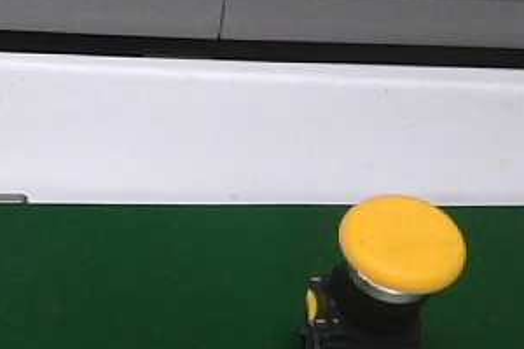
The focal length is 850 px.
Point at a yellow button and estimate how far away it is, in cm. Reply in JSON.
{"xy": [400, 239], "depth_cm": 26.6}
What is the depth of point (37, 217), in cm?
35.4
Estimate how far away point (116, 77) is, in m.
0.516
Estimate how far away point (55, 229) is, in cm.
35.1
